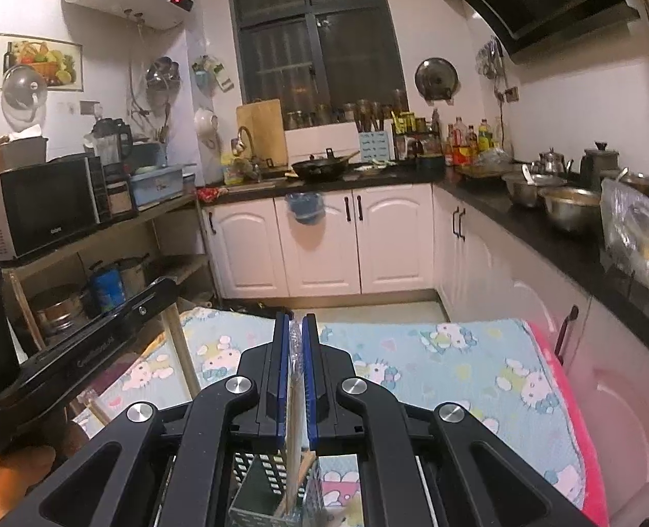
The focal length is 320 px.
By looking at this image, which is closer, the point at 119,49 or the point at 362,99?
the point at 119,49

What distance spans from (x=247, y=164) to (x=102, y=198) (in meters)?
1.063

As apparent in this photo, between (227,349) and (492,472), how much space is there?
0.598 metres

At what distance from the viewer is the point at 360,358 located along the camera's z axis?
0.529 metres

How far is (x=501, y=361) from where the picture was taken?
17.93 inches

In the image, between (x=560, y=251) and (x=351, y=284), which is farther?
(x=351, y=284)

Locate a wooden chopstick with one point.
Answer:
(297, 483)

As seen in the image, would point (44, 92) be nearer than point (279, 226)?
Yes

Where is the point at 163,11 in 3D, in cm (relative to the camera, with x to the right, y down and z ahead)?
(-90.9, -147.4, 121.6)

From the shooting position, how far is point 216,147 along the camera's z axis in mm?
1983

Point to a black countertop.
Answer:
(605, 257)

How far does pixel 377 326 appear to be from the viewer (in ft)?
2.025

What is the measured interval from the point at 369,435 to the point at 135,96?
2.052 metres

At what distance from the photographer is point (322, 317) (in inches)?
67.97

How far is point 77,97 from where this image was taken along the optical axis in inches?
40.30

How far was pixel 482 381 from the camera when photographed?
42.5cm

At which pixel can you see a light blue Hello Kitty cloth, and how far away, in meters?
(451, 371), 0.464 meters

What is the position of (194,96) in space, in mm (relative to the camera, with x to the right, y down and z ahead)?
(-815, -1068, 1684)

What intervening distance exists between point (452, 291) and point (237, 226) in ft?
3.736

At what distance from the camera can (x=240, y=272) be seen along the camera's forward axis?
176.3 centimetres
